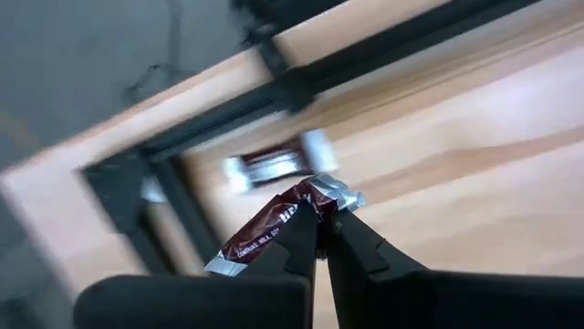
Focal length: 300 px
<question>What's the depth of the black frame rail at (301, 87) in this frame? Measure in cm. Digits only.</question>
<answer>18.2</answer>
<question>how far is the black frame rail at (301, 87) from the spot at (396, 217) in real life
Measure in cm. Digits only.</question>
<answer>12.2</answer>
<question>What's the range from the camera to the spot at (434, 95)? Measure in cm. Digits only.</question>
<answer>19.3</answer>
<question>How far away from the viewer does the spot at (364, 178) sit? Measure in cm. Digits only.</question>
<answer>21.9</answer>
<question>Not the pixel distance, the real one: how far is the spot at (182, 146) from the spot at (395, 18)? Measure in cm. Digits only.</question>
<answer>16.5</answer>
